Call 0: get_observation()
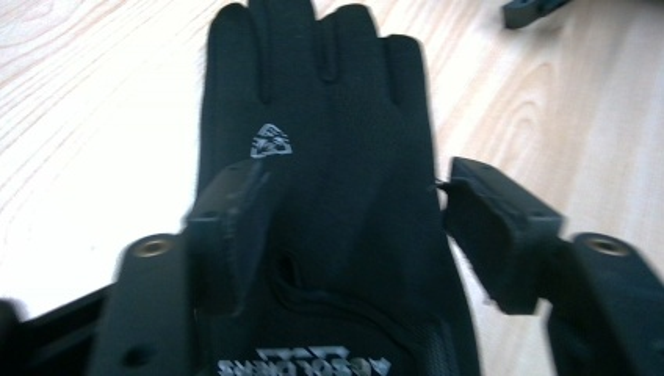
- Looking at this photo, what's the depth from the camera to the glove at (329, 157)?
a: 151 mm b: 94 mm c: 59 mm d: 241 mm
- a
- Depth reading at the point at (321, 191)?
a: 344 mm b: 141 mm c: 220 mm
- b
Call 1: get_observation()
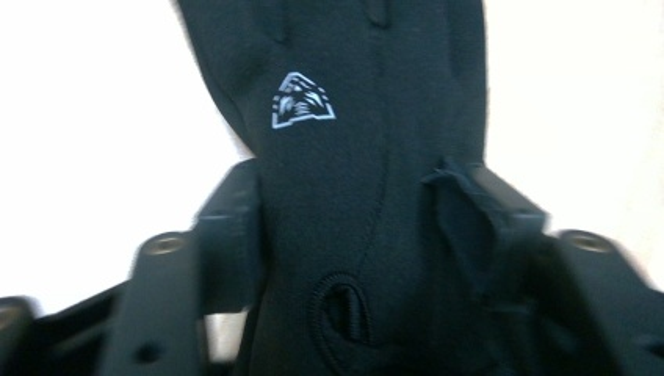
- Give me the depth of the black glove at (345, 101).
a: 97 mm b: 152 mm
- a
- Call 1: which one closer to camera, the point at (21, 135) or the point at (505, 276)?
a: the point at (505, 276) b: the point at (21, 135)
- a
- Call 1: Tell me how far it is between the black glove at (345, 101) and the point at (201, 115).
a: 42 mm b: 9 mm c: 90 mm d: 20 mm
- a
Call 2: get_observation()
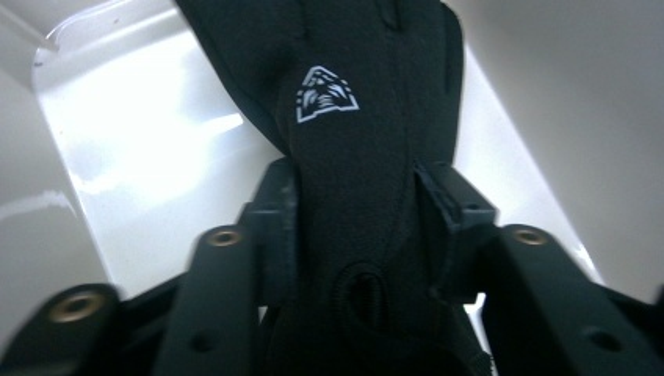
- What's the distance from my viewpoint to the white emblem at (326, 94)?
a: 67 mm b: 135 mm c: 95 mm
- c
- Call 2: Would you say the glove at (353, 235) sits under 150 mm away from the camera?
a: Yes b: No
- a
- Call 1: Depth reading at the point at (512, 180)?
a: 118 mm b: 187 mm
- a
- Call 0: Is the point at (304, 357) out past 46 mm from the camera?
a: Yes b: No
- a
